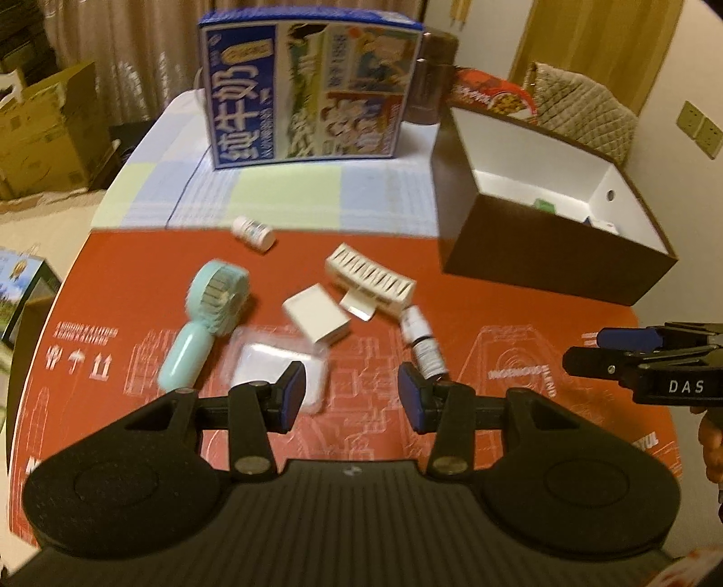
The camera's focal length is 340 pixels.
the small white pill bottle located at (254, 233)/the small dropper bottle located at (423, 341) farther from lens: The small white pill bottle
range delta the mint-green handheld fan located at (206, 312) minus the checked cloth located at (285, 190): -171 mm
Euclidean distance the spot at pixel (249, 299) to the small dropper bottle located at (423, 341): 175 mm
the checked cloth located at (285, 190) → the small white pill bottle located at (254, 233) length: 107 mm
